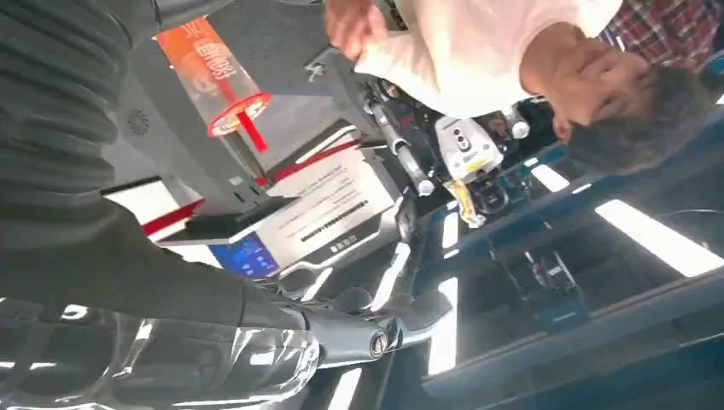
foreground pick, pixel (493, 127) vs pixel (225, 186) = pixel (225, 186)
d_depth(pixel (435, 120), pixel (231, 173)) (feet) = 2
camera-to-pixel (487, 182) distance (feet) = 7
pixel (232, 207) or pixel (486, 195) farther away = pixel (486, 195)
estimated 3D distance, pixel (231, 173) to pixel (435, 120) (feet) = 4
